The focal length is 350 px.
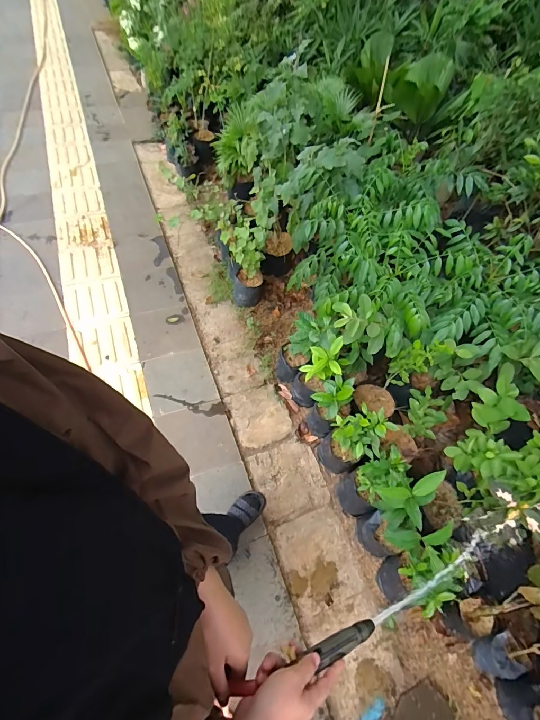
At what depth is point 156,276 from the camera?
2005mm

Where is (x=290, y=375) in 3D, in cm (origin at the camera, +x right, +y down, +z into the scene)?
(10.2, 7.4, 170.0)

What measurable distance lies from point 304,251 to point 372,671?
6.252 feet

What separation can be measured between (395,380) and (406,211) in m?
0.722

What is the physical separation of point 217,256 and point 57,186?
4.035 feet

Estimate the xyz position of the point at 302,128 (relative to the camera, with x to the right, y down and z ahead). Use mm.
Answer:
(172, -1238, 1861)

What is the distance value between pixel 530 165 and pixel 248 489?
183.4 cm

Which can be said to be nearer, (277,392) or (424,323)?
(424,323)

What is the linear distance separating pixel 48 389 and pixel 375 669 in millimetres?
1455

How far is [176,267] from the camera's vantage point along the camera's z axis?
209.1 cm

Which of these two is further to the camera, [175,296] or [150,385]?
[175,296]

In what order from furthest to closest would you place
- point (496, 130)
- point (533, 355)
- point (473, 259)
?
point (496, 130) > point (473, 259) > point (533, 355)

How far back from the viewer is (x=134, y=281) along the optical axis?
1.984 metres

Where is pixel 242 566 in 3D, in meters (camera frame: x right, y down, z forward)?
(-0.099, 0.747, 1.260)

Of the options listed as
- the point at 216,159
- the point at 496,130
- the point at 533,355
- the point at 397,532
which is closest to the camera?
the point at 397,532

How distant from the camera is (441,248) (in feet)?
5.326

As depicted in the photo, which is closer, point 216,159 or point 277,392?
point 277,392

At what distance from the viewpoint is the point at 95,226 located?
2.160 meters

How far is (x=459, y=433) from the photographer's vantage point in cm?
179.2

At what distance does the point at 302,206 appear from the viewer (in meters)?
1.804

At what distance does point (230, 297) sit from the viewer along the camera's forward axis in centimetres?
199.2

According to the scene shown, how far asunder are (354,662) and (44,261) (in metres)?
2.432

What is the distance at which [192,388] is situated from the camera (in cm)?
162.9
